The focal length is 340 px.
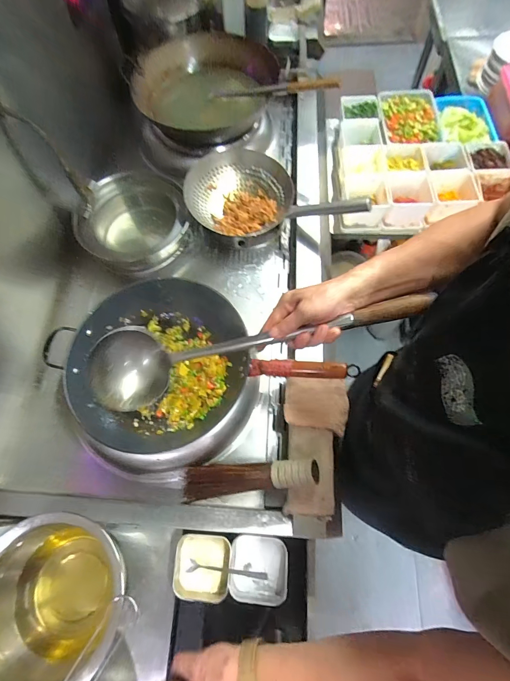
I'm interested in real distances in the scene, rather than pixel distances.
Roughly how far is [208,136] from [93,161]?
58.6 centimetres

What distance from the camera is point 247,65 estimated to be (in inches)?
39.66

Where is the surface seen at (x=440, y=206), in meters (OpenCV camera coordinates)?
(0.486, -0.351, 0.888)

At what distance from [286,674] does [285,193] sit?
1035 mm

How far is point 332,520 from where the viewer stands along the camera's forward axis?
2.089 feet

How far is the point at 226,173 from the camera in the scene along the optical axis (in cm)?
97.3

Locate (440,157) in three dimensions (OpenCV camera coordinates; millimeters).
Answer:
(542, -533, 984)

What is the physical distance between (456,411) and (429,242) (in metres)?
0.25

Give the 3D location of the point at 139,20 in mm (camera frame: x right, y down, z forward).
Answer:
(-352, -973, 1029)

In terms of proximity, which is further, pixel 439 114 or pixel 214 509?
pixel 439 114

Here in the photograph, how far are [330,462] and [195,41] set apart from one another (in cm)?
122.8

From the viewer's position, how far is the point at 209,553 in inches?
26.17

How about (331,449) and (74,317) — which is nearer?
(331,449)

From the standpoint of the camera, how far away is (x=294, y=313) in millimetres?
476

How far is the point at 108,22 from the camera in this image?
1037mm

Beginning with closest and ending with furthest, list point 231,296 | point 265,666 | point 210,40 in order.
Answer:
1. point 265,666
2. point 231,296
3. point 210,40

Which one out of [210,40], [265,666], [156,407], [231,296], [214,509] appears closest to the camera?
[265,666]

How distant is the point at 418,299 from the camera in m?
0.47

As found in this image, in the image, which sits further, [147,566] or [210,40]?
[210,40]

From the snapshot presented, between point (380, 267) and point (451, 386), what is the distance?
19.9cm

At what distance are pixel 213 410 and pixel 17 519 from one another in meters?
0.43

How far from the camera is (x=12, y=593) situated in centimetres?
56.5

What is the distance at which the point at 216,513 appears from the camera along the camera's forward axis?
66.2cm
